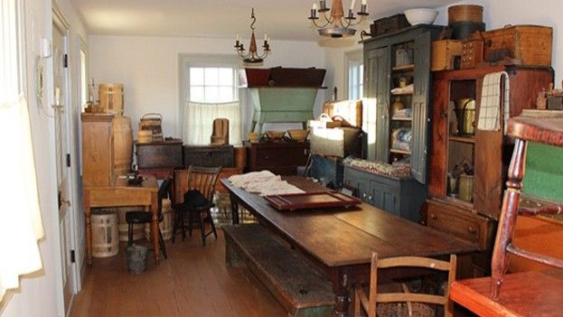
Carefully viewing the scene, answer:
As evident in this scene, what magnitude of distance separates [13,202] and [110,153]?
3857 millimetres

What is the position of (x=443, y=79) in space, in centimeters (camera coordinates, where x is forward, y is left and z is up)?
(457, -139, 68)

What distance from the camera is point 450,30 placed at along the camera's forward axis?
4582 millimetres

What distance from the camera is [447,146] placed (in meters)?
4.57

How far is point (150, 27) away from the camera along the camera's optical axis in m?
6.78

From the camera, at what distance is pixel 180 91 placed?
25.3ft

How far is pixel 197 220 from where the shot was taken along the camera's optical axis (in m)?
6.93

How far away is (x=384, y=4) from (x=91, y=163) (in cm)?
320

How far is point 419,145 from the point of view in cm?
479

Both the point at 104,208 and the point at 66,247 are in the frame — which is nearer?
the point at 66,247

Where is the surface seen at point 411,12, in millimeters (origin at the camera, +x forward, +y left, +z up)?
(4941, -1210, 1361)

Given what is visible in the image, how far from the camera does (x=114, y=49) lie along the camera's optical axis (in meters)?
7.46

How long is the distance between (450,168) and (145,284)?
9.54 ft

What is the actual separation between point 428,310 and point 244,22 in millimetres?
4216

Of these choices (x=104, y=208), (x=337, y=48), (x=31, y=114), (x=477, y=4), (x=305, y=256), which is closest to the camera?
(x=31, y=114)

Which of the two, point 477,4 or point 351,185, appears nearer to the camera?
point 477,4

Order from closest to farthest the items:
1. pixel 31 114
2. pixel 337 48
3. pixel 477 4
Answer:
1. pixel 31 114
2. pixel 477 4
3. pixel 337 48

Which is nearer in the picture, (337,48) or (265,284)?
(265,284)

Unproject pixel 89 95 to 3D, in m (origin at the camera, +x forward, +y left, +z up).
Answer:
(7.04, 2.54, 0.84)

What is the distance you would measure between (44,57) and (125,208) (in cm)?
337

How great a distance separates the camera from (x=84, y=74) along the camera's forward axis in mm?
6746

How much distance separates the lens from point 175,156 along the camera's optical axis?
23.4ft

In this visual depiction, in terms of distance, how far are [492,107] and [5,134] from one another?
3.25 metres
